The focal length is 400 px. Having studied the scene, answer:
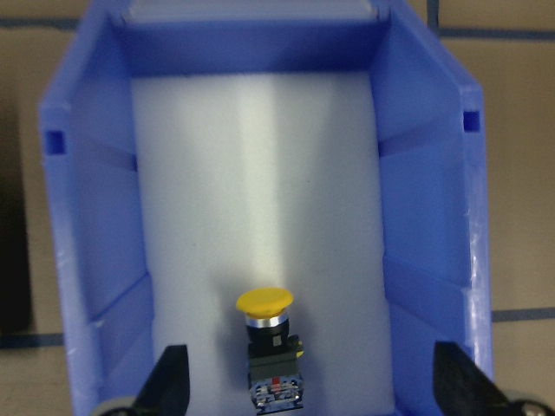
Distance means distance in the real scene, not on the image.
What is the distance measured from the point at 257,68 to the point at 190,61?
0.155ft

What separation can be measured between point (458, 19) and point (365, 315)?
0.26 meters

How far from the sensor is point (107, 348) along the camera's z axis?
19.2cm

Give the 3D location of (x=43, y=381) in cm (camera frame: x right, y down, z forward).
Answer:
(-18.3, 13.5, 31.2)

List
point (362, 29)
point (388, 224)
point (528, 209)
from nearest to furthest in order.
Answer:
point (362, 29), point (388, 224), point (528, 209)

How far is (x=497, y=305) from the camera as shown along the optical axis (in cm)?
34.4

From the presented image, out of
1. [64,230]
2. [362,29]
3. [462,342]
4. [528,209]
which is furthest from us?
[528,209]

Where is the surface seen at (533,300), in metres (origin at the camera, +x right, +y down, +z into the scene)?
(0.220, 0.080, 0.348)

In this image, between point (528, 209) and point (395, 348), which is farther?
point (528, 209)

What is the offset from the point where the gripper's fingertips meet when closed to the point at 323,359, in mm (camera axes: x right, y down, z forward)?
(21, 55, 140)

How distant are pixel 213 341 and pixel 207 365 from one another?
0.02m

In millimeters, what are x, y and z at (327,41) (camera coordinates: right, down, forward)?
(32, -112, 271)

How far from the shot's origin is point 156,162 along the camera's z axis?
286 millimetres

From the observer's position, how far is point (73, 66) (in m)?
0.20

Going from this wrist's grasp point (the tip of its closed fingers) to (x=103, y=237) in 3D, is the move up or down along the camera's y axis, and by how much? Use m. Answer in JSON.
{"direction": "up", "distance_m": 0.042}

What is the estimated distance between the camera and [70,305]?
17.7 cm

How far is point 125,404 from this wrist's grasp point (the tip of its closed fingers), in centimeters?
10.9

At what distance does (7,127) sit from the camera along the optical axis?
11.96 inches

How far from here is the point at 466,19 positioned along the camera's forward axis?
336 mm

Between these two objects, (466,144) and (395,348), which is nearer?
(466,144)

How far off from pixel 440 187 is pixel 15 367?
33.4cm

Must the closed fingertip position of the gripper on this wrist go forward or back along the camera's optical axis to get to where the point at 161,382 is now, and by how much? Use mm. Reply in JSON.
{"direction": "back", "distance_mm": 41}

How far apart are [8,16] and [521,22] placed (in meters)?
0.41

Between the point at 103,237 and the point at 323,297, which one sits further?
the point at 323,297

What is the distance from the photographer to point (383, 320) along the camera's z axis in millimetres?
303

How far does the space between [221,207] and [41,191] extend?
14.2 cm

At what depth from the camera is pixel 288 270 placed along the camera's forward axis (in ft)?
0.97
